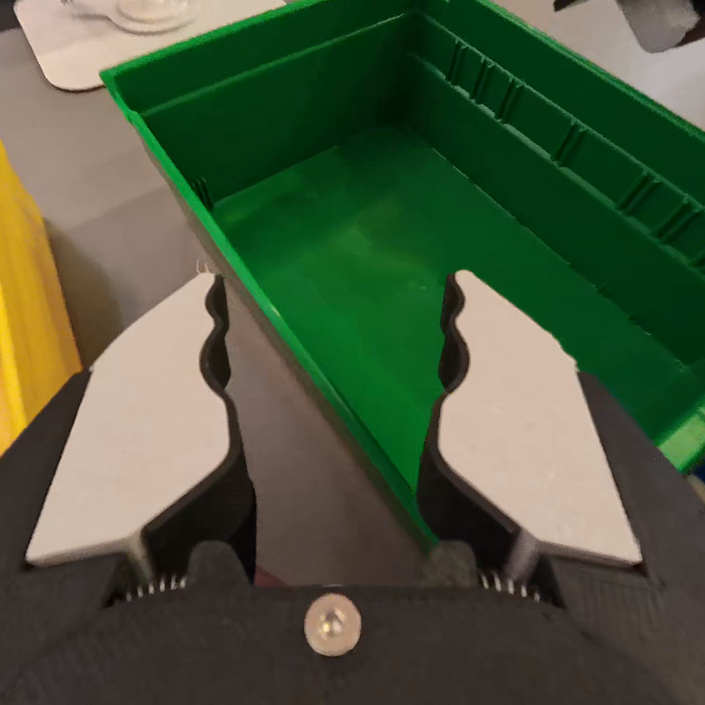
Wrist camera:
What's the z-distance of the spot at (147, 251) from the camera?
approximately 28.4 centimeters

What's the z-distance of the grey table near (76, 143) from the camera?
approximately 31.9 centimeters

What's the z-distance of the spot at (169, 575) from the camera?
approximately 7.0 centimeters

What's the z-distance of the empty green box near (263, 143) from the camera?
approximately 28.7 centimeters

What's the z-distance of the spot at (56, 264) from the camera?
approximately 27.5 centimeters

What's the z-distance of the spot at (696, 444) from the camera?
approximately 18.3 centimeters

